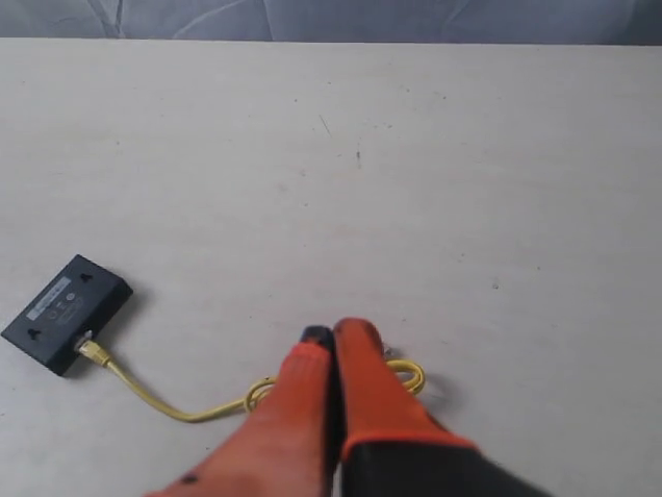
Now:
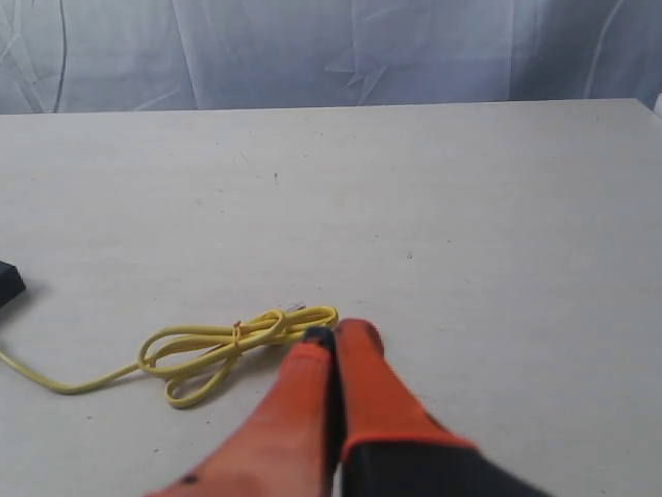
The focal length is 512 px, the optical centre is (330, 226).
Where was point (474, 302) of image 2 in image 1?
[557, 354]
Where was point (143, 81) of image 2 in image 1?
out of view
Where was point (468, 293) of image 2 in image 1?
[552, 341]
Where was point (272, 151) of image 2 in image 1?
[353, 116]
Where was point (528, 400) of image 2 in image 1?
[596, 478]
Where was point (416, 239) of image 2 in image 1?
[504, 261]
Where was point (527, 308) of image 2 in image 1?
[610, 368]
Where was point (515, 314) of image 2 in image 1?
[597, 373]
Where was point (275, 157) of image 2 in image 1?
[356, 126]
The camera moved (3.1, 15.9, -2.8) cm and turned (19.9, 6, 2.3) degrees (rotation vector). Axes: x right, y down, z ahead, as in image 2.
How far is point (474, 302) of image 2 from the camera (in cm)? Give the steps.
Same point in image 1: (557, 354)
Lens distortion: small
Corrected for the turn = (557, 354) rotated by (-19.9, -6, -2.3) degrees = (535, 549)
Parallax in y = 549 - 302 = 247 px
Pixels from centre = 549 - 226 = 323 px
Depth = (focal length * move down - pixels from centre * move ahead) / parallax = (512 * 15.9 - 323 * (-2.8)) / 247 = (8140.8 - (-904.4)) / 247 = 9045.2 / 247 = 36.6 cm
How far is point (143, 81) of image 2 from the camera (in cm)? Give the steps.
Same point in image 1: out of view, so can't triangulate
Depth: about 79.1 cm
